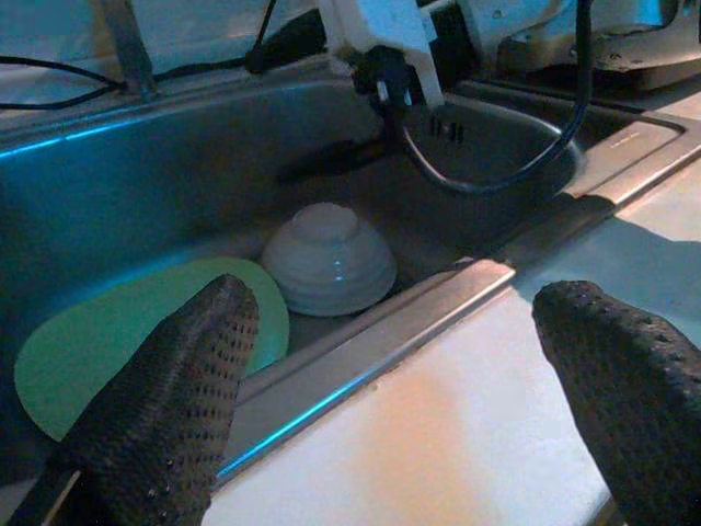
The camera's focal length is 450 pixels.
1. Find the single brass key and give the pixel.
no single brass key visible
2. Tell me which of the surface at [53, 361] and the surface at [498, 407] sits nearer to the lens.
surface at [498, 407]
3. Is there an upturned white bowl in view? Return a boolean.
true
